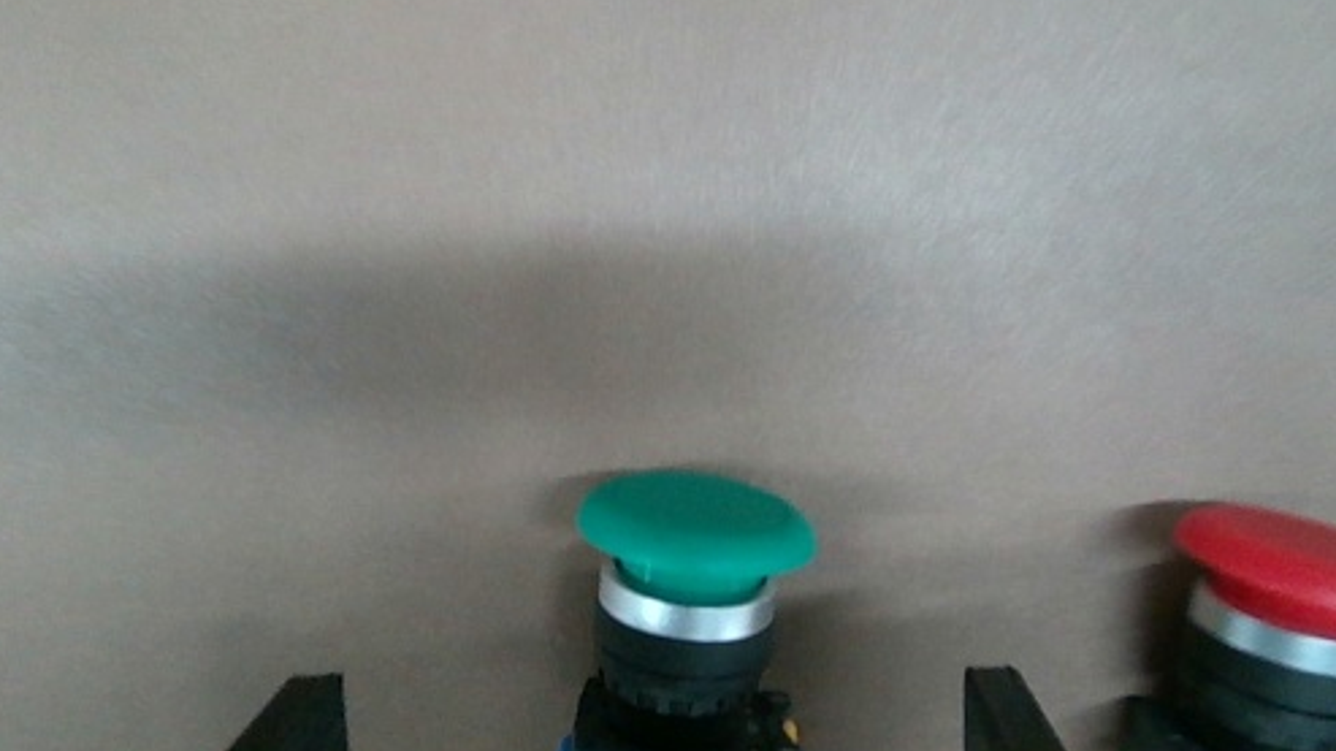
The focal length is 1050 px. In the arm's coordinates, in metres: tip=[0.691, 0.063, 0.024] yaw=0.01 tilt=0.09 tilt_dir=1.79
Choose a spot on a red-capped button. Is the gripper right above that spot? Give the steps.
Red-capped button: pixel (1302, 576)
Spot straight below the gripper: (655, 689)
Offset right in the picture ≈ 0.100 m
Offset up in the picture ≈ 0.017 m
Picture right, in the arm's axes = (cos(yaw), sin(yaw)) = (cos(0.01), sin(0.01)) = (1.000, 0.010)
Picture up, in the arm's axes = (-sin(yaw), cos(yaw)) = (-0.010, 1.000)
Move = offset right × picture right + offset up × picture up = 0.100 × (1.000, 0.010) + 0.017 × (-0.010, 1.000) = (0.100, 0.018) m
Target = tip + move = (0.691, 0.063) + (0.100, 0.018) = (0.791, 0.081) m
Distance to move = √(0.100² + 0.018²) = 0.102 m
Lined up (within 0.02 m)? 0.102 ≥ 0.02, so no
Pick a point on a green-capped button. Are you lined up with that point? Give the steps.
Green-capped button: pixel (695, 527)
Spot straight below the gripper: (655, 689)
Offset right in the picture ≈ 0.006 m
Offset up in the picture ≈ 0.025 m
Picture right, in the arm's axes = (cos(yaw), sin(yaw)) = (cos(0.01), sin(0.01)) = (1.000, 0.010)
Picture up, in the arm's axes = (-sin(yaw), cos(yaw)) = (-0.010, 1.000)
Move = offset right × picture right + offset up × picture up = 0.006 × (1.000, 0.010) + 0.025 × (-0.010, 1.000) = (0.006, 0.025) m
Target = tip + move = (0.691, 0.063) + (0.006, 0.025) = (0.697, 0.088) m
Distance to move = √(0.006² + 0.025²) = 0.026 m
Lined up (within 0.02 m)? 0.026 ≥ 0.02, so no
